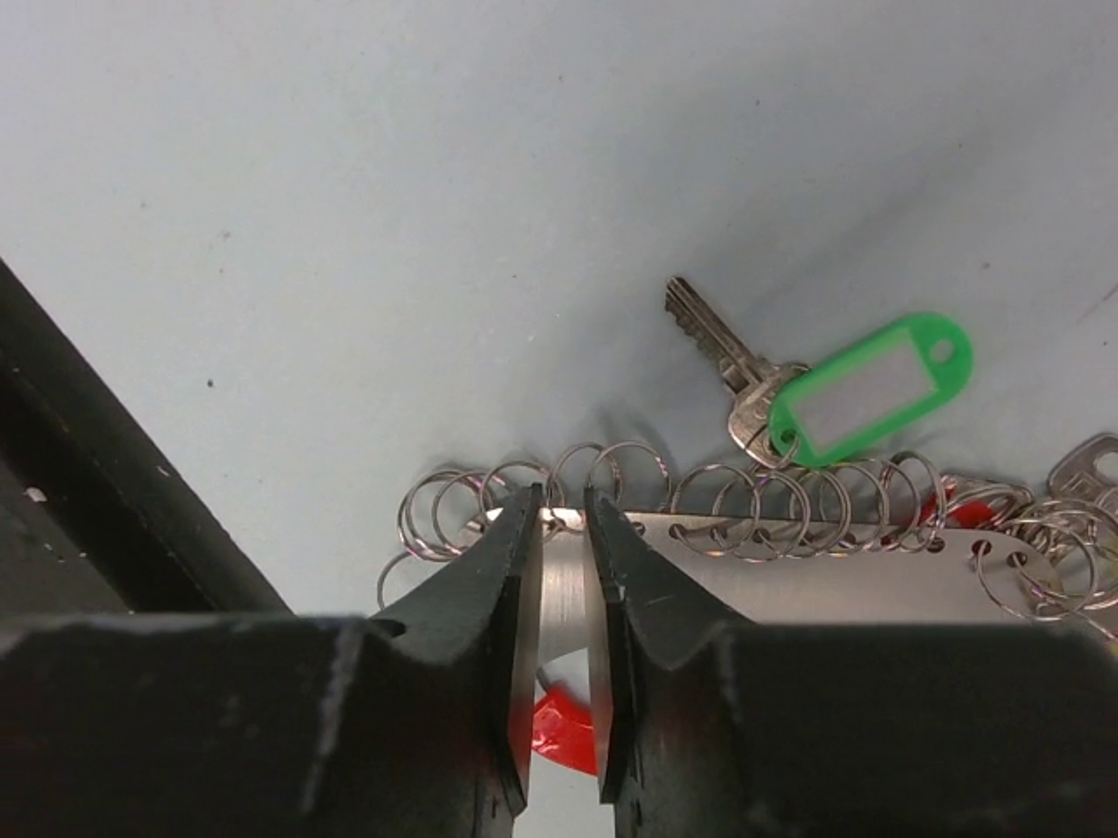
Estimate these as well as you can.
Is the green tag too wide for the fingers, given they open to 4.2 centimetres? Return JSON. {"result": false}
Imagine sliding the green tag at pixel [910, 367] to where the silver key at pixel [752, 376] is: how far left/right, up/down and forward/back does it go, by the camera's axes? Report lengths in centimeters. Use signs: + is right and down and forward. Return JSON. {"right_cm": -3.6, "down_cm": 0.2, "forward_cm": 0.6}
